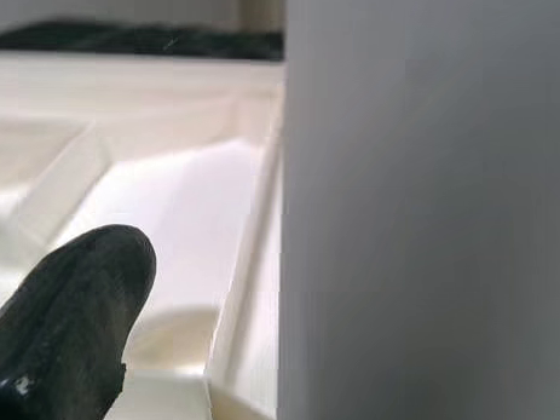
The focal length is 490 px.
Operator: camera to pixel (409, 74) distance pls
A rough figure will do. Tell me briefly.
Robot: 41 mm, roughly.
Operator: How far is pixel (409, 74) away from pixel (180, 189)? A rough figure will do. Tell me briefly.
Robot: approx 208 mm
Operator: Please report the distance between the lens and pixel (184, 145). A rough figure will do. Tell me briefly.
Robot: Depth: 271 mm.
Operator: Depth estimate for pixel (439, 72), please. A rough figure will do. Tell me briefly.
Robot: The depth is 42 mm.
